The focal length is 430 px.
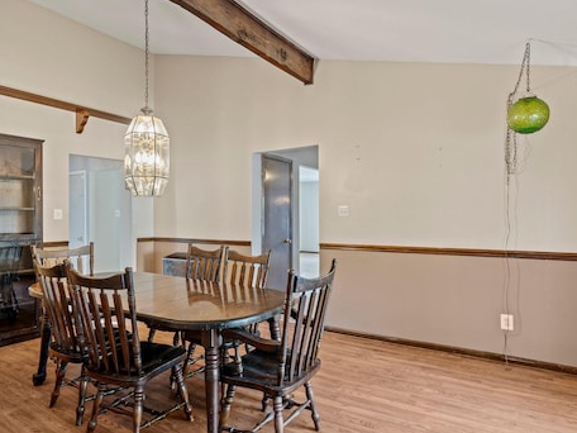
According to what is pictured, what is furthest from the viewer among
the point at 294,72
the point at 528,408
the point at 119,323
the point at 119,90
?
the point at 119,90

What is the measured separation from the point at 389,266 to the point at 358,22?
6.94ft

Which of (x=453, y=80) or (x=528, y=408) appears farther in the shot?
(x=453, y=80)

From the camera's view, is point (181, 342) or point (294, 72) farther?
point (294, 72)

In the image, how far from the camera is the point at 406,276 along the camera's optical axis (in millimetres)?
3848

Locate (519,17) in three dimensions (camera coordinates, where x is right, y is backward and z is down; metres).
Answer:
(1.32, -2.40, -1.14)

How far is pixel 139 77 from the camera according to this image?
5.45 m

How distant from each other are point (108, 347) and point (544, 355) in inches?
122

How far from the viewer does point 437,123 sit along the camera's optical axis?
3.66 m

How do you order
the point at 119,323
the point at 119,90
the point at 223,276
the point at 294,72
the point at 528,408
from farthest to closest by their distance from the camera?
1. the point at 119,90
2. the point at 294,72
3. the point at 223,276
4. the point at 528,408
5. the point at 119,323

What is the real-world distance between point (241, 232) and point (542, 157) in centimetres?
320

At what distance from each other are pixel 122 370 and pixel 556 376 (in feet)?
9.80

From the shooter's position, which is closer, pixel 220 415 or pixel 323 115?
pixel 220 415

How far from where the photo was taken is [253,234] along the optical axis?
5.00 metres

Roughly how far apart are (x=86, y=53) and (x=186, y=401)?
4.04 metres

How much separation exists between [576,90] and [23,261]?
4.93m

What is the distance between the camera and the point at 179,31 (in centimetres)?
437

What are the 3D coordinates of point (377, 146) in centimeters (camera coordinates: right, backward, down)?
(84, -397, -66)

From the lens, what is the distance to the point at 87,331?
215 cm

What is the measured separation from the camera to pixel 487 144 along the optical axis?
3.44m

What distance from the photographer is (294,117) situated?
457 centimetres

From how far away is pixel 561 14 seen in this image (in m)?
2.28

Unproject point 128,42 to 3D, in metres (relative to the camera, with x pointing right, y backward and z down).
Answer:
(-1.92, -5.18, -2.09)
